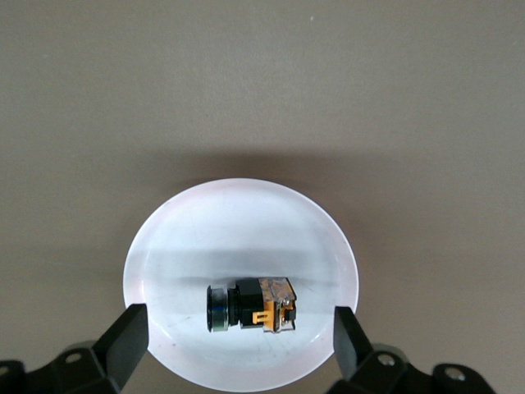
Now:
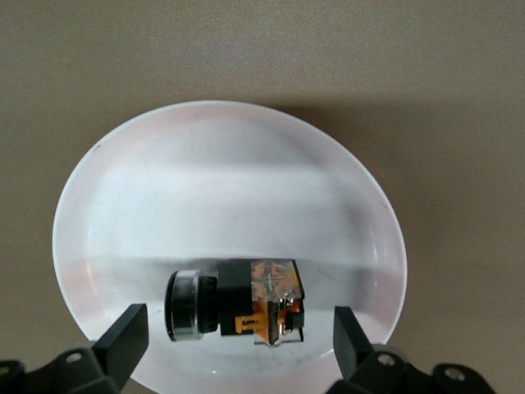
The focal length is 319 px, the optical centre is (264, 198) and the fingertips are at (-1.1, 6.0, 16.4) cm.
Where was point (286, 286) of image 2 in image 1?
[284, 292]
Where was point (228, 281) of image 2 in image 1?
[247, 290]
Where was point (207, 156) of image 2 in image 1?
[233, 209]
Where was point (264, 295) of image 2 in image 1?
[271, 298]
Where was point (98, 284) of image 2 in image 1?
[147, 296]
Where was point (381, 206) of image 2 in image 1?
[341, 241]
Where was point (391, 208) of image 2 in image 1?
[347, 243]
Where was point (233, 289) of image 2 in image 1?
[251, 295]
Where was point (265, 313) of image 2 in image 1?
[271, 310]
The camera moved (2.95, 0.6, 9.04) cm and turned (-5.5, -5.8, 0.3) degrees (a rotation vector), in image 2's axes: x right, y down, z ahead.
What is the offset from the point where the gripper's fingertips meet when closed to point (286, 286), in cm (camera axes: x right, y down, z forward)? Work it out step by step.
In image 1: (284, 292)
Lens distortion: small
Without the rotation = (284, 292) rotated by (5.5, 5.8, -0.3) degrees = (316, 260)
Shift in x = 316 − 286 = 30 px
Pixels from centre = 316 − 264 = 52 px
Depth = (focal length × move right − pixels from centre × move ahead) / shift = (319 × 2.95 − 52 × 9.04) / 30 = (941.05 − 470.08) / 30 = 470.97 / 30 = 15.7 cm
Right of the camera = (x − centre x) × depth / focal length = (286 − 264) × 15.7 / 319 = 1.1 cm
Down from the camera = (y − centre y) × depth / focal length = (286 − 198) × 15.7 / 319 = 4.3 cm
From the fingertips = (right, down, depth) − fingertips = (1.1, 4.3, 15.7) − (-1.1, 6.0, 16.4) = (2.2, -1.7, -0.7) cm
Between the fingers? maybe
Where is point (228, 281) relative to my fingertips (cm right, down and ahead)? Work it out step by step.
In image 1: (247, 290)
Lens distortion: small
Without the rotation = (247, 290) rotated by (5.5, 5.8, -0.3) degrees = (280, 258)
Shift in x = 280 − 228 = 52 px
Pixels from centre = 280 − 264 = 16 px
Depth = (focal length × move right − pixels from centre × move ahead) / shift = (319 × 2.95 − 16 × 9.04) / 52 = (941.05 − 144.64) / 52 = 796.41 / 52 = 15.3 cm
Right of the camera = (x − centre x) × depth / focal length = (228 − 264) × 15.3 / 319 = -1.7 cm
Down from the camera = (y − centre y) × depth / focal length = (281 − 198) × 15.3 / 319 = 4.0 cm
From the fingertips = (right, down, depth) − fingertips = (-1.7, 4.0, 15.3) − (-1.1, 6.0, 16.4) = (-0.6, -2.0, -1.1) cm
Between the fingers? no
